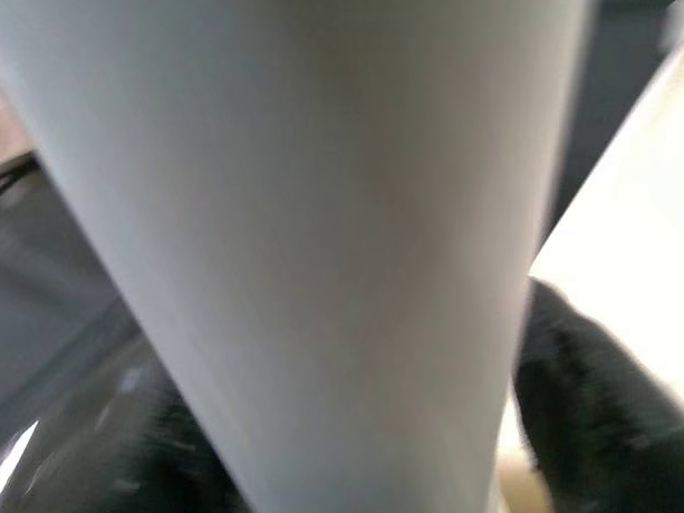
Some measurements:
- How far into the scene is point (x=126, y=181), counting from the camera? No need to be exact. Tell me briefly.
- Measured from the camera, point (x=126, y=181) is 5 cm away.
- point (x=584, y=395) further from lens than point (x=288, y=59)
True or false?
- true
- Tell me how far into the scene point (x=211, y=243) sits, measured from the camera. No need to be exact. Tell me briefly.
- The depth of point (x=211, y=243) is 5 cm.
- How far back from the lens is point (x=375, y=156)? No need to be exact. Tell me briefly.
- The depth at point (x=375, y=156) is 5 cm.
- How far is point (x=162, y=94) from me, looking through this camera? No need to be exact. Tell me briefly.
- Point (x=162, y=94) appears at a camera distance of 5 cm.
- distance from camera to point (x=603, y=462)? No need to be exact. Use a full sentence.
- Seen from the camera, point (x=603, y=462) lies at a depth of 6 cm.
